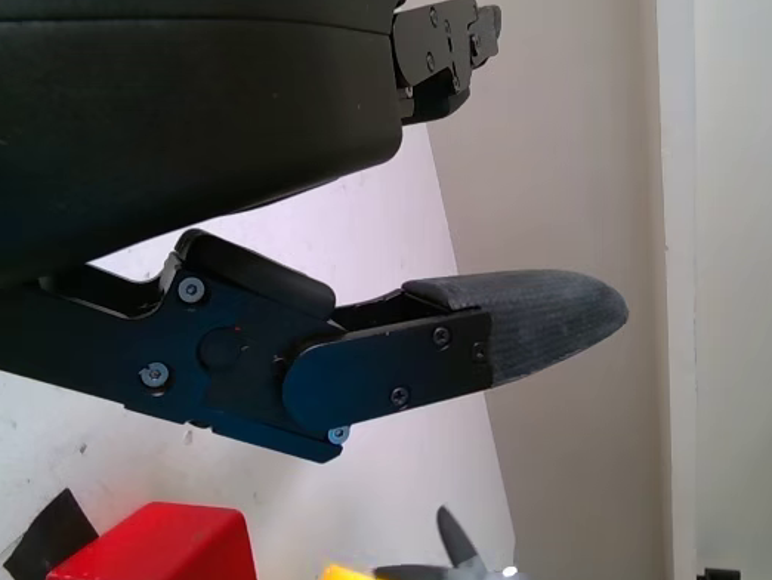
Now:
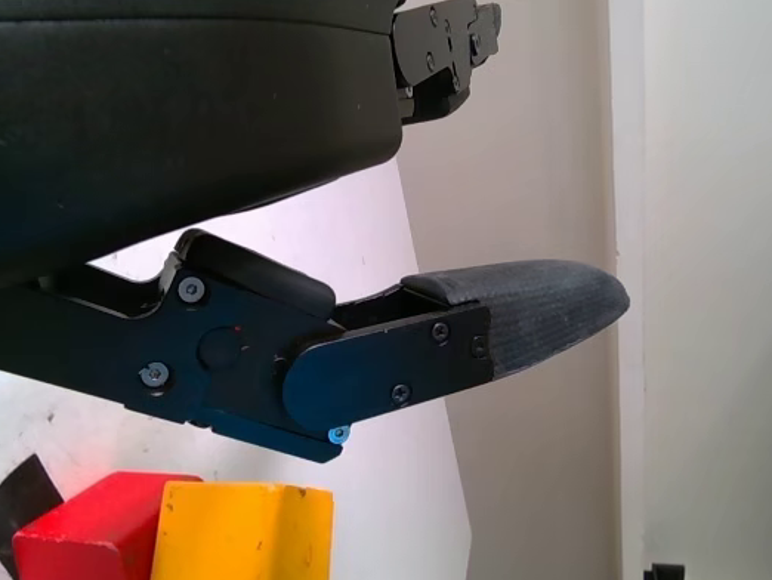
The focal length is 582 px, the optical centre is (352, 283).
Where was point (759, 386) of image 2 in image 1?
out of view
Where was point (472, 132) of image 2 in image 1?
[509, 126]
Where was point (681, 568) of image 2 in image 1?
[736, 574]
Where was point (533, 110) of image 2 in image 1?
[573, 100]
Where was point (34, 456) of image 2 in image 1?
[67, 491]
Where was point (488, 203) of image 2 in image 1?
[527, 199]
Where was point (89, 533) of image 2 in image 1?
[124, 575]
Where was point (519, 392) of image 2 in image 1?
[562, 393]
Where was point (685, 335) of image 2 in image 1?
[739, 332]
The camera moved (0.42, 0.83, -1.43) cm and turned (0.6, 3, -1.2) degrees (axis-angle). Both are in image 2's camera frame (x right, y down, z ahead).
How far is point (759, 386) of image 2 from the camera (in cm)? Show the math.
Same point in image 1: out of view, so can't triangulate
Depth by eye: about 65.9 cm
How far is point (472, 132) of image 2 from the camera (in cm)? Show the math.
Same point in image 1: (509, 126)
Lens distortion: small
Corrected for the turn = (509, 126) rotated by (-0.6, -3, 1.2) degrees = (479, 137)
Parallax in x = 479 - 472 = 7 px, too small to triangulate
Depth by eye: about 58.0 cm
